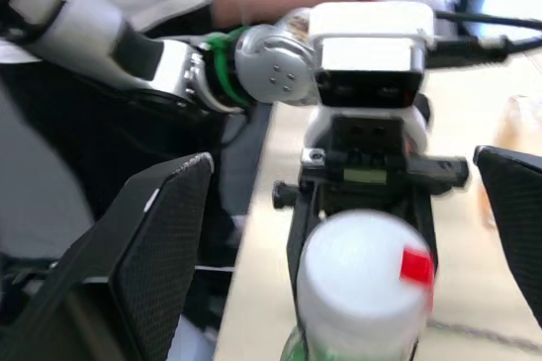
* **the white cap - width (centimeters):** 3.6
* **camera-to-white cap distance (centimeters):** 9.8
